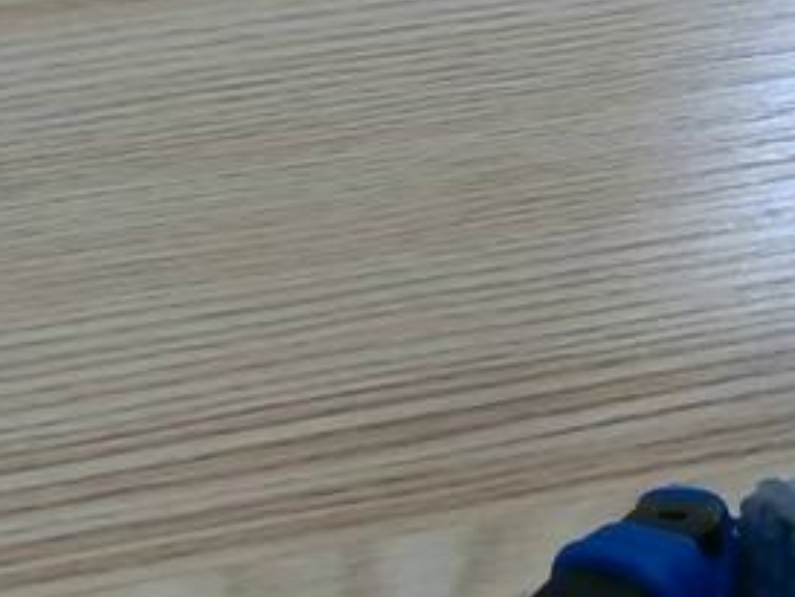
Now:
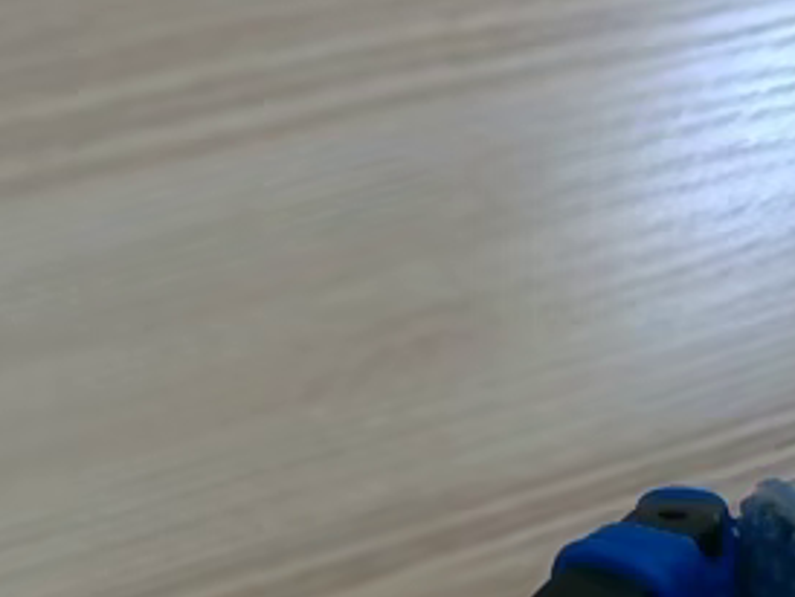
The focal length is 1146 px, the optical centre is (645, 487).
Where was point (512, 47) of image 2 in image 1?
out of view
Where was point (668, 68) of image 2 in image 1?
out of view
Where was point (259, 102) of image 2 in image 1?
out of view
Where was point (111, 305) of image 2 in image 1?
[207, 130]
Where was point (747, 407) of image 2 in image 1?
out of view
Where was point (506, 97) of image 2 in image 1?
out of view
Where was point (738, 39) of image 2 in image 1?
out of view
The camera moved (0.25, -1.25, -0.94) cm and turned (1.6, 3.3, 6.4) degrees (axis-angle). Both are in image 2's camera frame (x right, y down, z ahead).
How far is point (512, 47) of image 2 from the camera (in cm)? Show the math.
Same point in image 1: out of view, so can't triangulate
Depth: about 19.6 cm
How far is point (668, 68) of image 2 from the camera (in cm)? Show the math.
Same point in image 1: out of view, so can't triangulate
Depth: about 19.8 cm
